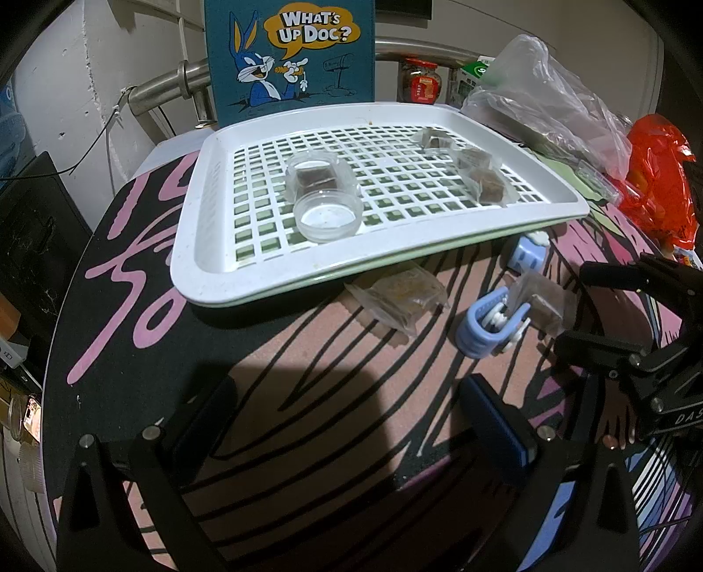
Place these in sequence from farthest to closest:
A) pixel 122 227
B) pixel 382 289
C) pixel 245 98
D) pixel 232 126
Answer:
pixel 245 98
pixel 232 126
pixel 122 227
pixel 382 289

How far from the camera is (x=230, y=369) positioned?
0.390 ft

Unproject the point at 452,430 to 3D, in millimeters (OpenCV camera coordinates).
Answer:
(45, 58, 101)

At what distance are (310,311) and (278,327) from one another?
1.9 centimetres

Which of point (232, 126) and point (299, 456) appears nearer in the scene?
point (299, 456)

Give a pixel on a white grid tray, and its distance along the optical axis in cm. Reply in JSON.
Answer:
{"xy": [189, 269], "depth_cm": 11.0}

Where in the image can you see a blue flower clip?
[488,328]

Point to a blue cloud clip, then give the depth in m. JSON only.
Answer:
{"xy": [530, 260], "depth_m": 0.140}

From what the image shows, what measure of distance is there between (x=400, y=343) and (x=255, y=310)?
77 mm

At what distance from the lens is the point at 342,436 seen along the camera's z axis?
0.102m

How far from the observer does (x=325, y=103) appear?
0.359 metres

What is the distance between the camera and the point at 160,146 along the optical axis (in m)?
0.360

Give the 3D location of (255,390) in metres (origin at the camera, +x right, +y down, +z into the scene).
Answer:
(-0.043, 0.042, 0.114)

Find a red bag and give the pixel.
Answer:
(659,176)

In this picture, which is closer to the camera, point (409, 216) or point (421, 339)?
point (421, 339)

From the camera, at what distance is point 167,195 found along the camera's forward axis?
0.224m

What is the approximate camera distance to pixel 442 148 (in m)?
0.224

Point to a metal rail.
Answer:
[176, 84]

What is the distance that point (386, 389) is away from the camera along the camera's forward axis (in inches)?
4.50

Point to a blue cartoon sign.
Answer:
[290,57]

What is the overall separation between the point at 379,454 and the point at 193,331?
114 mm

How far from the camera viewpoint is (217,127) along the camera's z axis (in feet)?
1.190

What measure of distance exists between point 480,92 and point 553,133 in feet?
0.494
